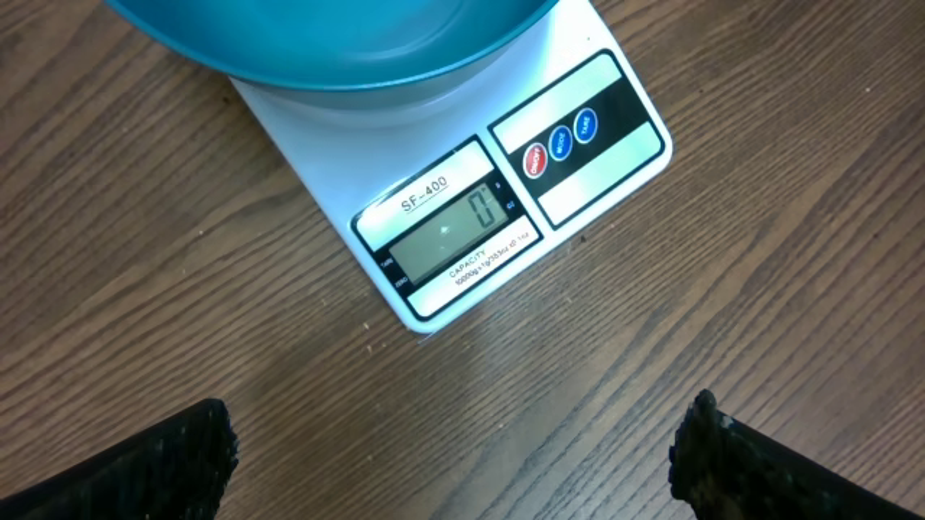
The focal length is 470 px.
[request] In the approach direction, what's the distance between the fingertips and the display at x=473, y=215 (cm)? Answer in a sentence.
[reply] Along where the gripper points, the separation between its tips and the display at x=473, y=215 is 12.5cm.
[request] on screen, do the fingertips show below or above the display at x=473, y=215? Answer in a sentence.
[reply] In the image, the fingertips are below the display at x=473, y=215.
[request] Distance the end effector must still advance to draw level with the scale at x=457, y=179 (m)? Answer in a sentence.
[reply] In the gripper's forward direction, the gap from the tips to the scale at x=457, y=179 measures 0.129m.
